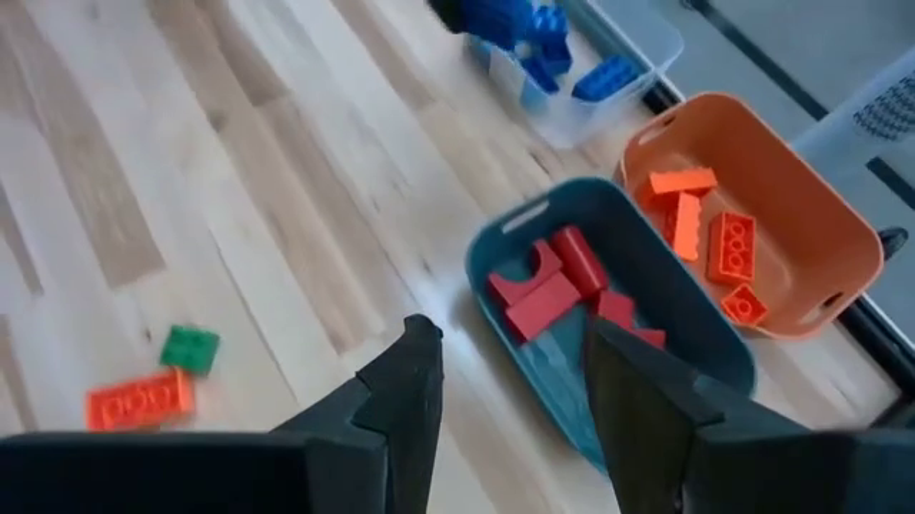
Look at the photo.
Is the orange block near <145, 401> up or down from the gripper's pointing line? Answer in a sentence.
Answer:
In the end effector's frame, the vertical direction toward the orange block near <145, 401> is down.
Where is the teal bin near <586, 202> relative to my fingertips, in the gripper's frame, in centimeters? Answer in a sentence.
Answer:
The hand-frame displacement from the fingertips to the teal bin near <586, 202> is 9.0 cm right, 3.4 cm down and 28.5 cm forward.
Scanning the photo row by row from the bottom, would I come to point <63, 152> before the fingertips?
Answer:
No.
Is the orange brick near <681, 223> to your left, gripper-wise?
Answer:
No.
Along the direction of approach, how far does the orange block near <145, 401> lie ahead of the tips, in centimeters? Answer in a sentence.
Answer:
In the gripper's forward direction, the gap from the tips to the orange block near <145, 401> measures 18.1 cm.
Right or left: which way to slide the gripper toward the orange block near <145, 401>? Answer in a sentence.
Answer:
Measured against the claw, the orange block near <145, 401> lies left.
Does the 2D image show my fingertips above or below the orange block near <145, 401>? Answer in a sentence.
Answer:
In the 2D image, the fingertips are above the orange block near <145, 401>.
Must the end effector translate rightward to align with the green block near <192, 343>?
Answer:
No.
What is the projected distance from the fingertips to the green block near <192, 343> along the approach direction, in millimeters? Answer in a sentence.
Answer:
In the gripper's forward direction, the gap from the tips to the green block near <192, 343> measures 216 mm.
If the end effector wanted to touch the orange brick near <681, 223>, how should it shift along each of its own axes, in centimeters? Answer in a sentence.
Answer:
In the end effector's own frame, reaching the orange brick near <681, 223> takes a move of 18.1 cm right, 5.8 cm down and 30.2 cm forward.
